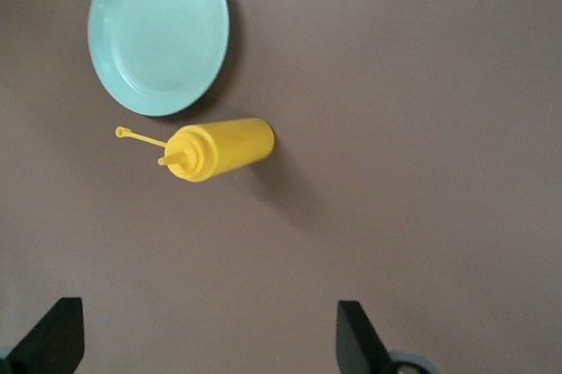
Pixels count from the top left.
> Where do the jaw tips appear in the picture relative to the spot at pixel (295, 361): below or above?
above
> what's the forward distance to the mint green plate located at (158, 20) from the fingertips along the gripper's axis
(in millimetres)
381 millimetres
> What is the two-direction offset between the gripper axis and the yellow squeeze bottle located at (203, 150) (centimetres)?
left by 1.8 centimetres and up by 4.0 centimetres
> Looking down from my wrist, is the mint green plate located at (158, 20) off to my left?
yes
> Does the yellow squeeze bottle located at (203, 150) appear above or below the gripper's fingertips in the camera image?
above
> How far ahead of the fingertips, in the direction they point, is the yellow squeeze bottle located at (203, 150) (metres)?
0.187 metres
